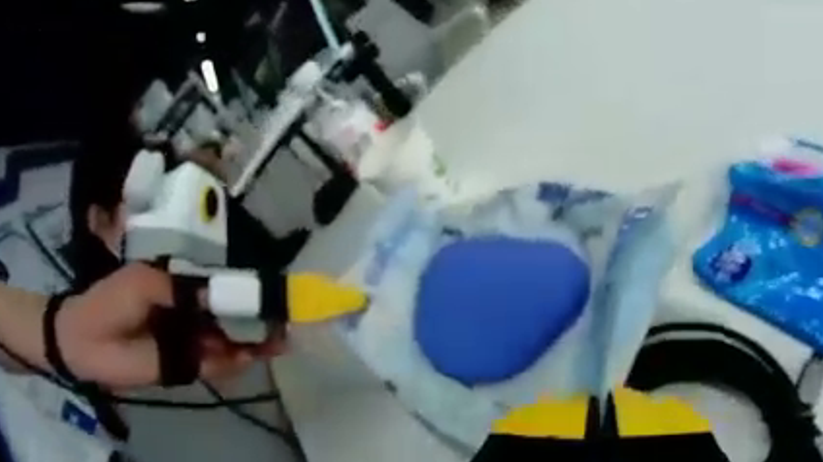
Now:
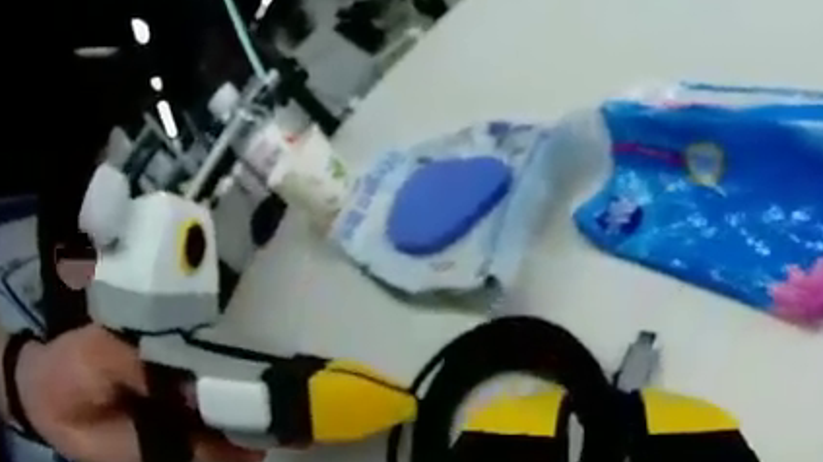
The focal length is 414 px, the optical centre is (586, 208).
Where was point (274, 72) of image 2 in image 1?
[348, 47]
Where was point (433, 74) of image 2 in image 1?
[513, 71]
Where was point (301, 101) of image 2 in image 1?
[369, 77]
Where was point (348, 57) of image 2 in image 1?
[403, 26]
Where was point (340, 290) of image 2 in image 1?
hidden
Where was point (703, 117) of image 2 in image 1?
[815, 189]
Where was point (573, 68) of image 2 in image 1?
[671, 96]
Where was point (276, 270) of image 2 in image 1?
[340, 252]
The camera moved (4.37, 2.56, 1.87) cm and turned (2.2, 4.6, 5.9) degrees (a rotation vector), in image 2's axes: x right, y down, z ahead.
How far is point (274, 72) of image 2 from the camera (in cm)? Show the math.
Same point in image 1: (348, 47)
Lens distortion: too large to triangulate
Depth ≈ 45.4 cm
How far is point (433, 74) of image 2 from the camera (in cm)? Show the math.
Same point in image 1: (513, 71)
Lens distortion: too large to triangulate
Depth ≈ 47.6 cm
